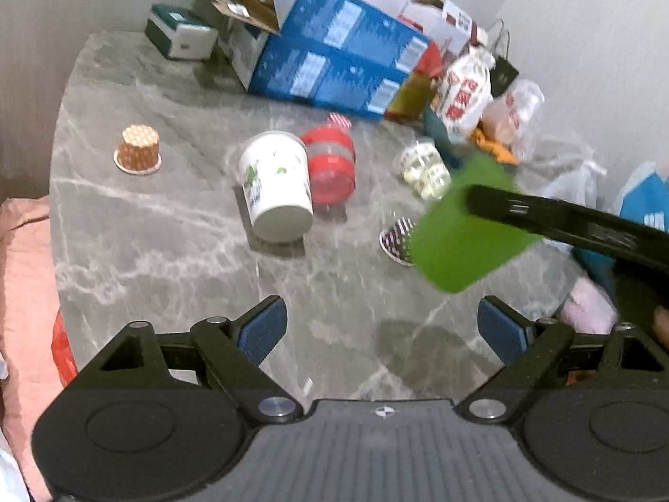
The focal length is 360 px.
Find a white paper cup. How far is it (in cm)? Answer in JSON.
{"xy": [274, 162], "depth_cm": 28.6}
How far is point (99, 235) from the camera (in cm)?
20.0
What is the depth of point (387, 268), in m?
0.355
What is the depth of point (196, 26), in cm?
45.6
